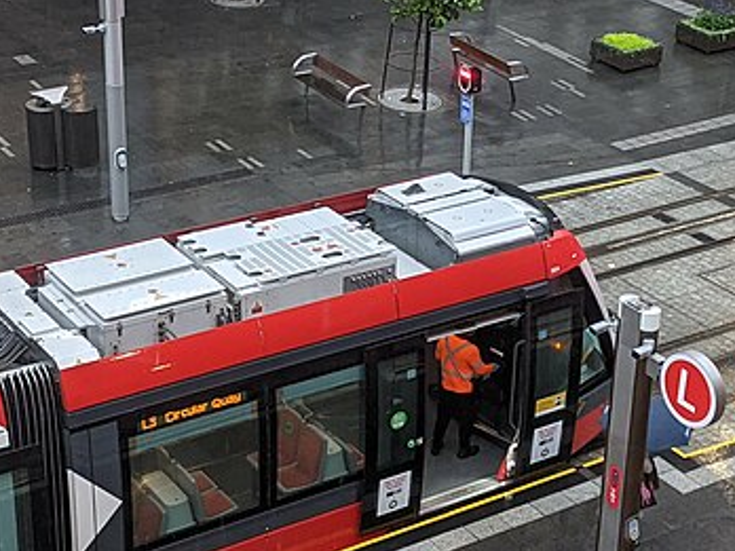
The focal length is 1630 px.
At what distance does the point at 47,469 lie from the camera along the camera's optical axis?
13.6 metres

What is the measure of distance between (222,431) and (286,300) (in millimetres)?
1323

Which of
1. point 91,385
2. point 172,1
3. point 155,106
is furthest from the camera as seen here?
point 172,1

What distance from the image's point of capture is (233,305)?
14.6 meters

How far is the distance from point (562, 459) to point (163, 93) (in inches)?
523

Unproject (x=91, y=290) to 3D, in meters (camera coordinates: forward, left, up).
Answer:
(14.54, 2.44, -0.13)

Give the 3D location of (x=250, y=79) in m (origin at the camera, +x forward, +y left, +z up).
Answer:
(29.11, 2.09, 3.50)

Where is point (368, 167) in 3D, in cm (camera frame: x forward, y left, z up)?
(2544, -2, 168)

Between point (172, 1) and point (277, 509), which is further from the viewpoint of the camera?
point (172, 1)

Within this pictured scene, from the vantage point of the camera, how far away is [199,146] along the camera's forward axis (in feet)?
85.4

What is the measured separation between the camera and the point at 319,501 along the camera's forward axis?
15.5m

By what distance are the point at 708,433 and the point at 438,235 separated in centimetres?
476

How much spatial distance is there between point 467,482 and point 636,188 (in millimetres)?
9406

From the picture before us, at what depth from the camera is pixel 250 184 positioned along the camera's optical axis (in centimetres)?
2467

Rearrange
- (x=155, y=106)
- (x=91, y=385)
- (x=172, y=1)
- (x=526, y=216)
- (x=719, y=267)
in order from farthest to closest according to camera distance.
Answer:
1. (x=172, y=1)
2. (x=155, y=106)
3. (x=719, y=267)
4. (x=526, y=216)
5. (x=91, y=385)

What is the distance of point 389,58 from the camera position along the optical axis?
30.1 metres

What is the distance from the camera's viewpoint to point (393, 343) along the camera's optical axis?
15178 mm

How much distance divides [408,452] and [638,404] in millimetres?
2633

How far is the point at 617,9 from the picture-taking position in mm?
33894

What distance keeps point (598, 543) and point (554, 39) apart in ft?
60.3

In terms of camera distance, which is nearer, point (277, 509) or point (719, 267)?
point (277, 509)

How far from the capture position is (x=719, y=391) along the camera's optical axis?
46.3 ft
